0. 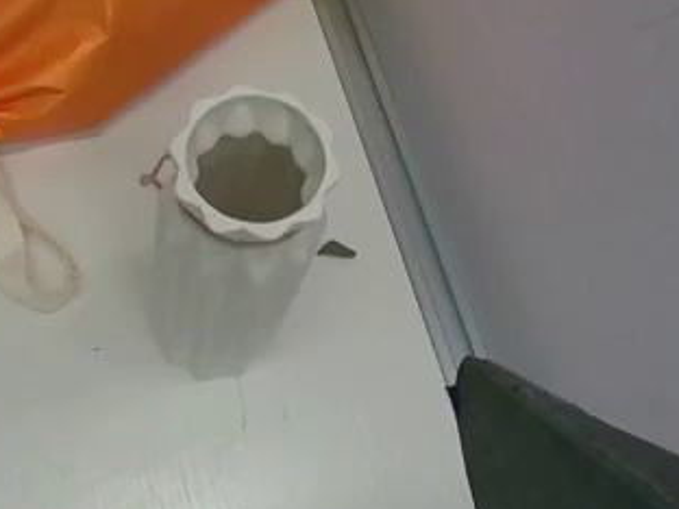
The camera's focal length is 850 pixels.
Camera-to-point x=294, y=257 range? 38 cm
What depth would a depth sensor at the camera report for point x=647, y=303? 47 cm
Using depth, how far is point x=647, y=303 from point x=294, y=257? 20 cm
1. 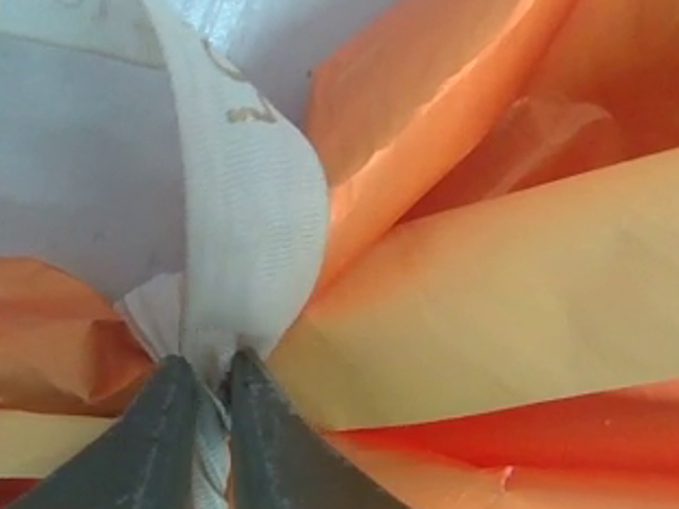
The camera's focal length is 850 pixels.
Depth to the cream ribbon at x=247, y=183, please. 14 cm
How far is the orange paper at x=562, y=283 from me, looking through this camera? 13 cm
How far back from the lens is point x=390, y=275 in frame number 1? 14 cm
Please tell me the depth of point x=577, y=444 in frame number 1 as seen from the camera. 16 cm
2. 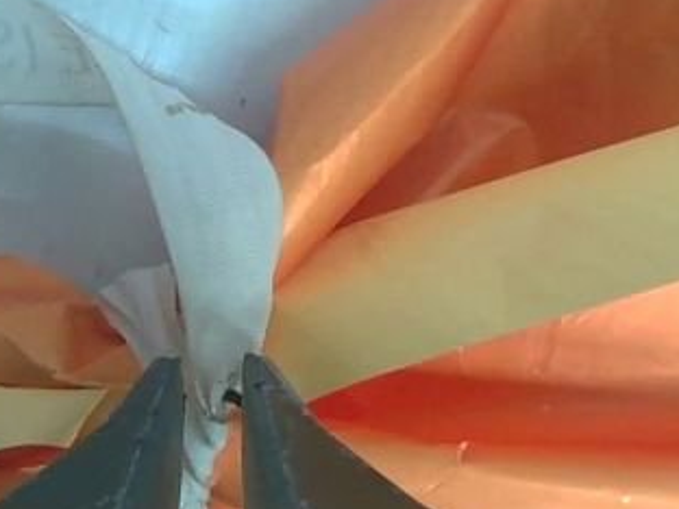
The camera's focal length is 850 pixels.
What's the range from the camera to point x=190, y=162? 14 cm
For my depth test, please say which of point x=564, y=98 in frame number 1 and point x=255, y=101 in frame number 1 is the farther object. Point x=564, y=98 in frame number 1
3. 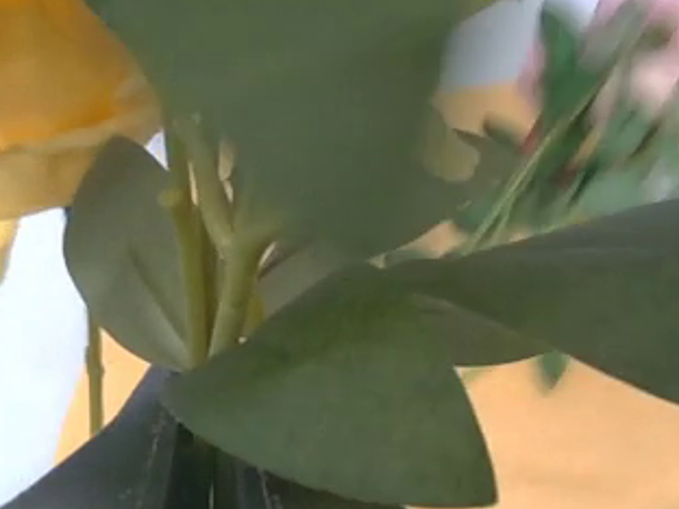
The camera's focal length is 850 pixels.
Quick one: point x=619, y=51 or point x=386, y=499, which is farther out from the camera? Point x=619, y=51
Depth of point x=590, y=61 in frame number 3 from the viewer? 59 cm
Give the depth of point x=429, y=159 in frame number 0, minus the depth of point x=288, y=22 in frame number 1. 49 cm
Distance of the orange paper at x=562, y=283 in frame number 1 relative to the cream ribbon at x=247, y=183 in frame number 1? 5 cm
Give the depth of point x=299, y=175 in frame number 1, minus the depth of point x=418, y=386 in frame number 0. -44 cm
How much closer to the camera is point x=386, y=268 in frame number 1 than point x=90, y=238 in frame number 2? 4 cm
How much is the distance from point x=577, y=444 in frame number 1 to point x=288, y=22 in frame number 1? 10 cm
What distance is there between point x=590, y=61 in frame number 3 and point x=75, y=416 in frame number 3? 47 cm
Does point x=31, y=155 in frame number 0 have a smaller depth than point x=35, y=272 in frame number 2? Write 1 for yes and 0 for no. 0
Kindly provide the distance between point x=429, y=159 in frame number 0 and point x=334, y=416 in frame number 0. 22 cm
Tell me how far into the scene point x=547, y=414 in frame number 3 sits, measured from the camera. 53 cm
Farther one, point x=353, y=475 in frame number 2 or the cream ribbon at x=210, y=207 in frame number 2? The cream ribbon at x=210, y=207 in frame number 2
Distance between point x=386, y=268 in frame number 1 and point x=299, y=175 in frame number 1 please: 2 cm
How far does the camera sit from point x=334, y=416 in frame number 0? 56 cm
